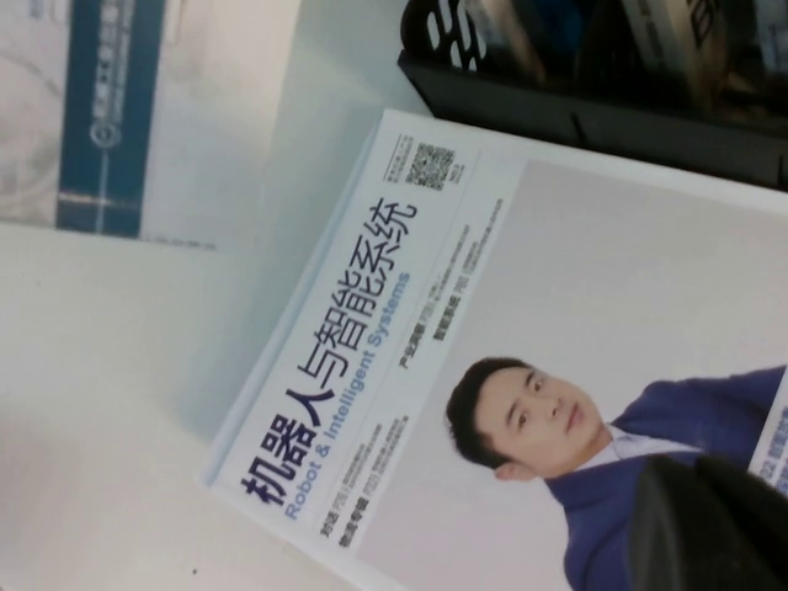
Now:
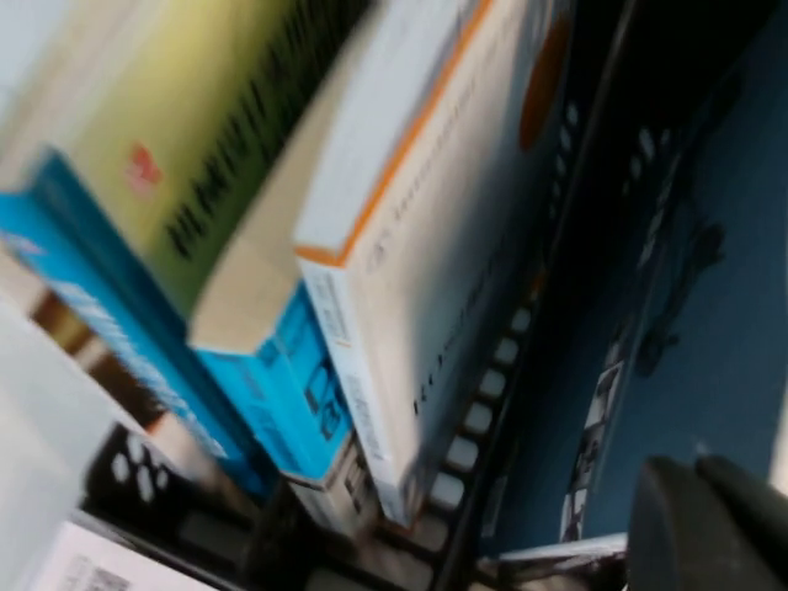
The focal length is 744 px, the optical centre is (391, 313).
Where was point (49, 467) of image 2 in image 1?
[362, 95]
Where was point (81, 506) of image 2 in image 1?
[399, 61]
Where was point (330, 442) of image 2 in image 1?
out of view
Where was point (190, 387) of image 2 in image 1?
out of view
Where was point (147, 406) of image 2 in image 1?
out of view
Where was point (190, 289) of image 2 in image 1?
out of view
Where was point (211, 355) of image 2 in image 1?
out of view
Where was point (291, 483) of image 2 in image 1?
out of view
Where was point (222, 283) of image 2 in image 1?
out of view
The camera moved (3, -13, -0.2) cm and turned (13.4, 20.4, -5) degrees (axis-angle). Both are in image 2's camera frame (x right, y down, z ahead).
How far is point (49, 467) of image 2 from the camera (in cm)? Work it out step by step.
Match in image 1: (362, 95)
Lens distortion: small
With the camera's turn undone = (362, 95) rotated by (-13.4, -20.4, 5) degrees = (100, 253)
Parallax in y = 253 − 467 = -214 px
Pixels from centre = 253 − 313 = -60 px
Depth = (focal length × move down − pixels from centre × move ahead) / parallax = (744 × (-13) − (-60) × (-0.2)) / (-214) = (-9672 − 12) / (-214) = -9684 / (-214) = 45.3 cm
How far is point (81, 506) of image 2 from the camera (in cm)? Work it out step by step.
Match in image 1: (399, 61)
Lens distortion: small
With the camera's turn undone = (399, 61) rotated by (-13.4, -20.4, 5) degrees = (144, 227)
Parallax in y = 227 − 506 = -279 px
Pixels from centre = 227 − 313 = -86 px
Depth = (focal length × move down − pixels from centre × move ahead) / parallax = (744 × (-13) − (-86) × (-0.2)) / (-279) = (-9672 − 17.2) / (-279) = -9689.2 / (-279) = 34.7 cm
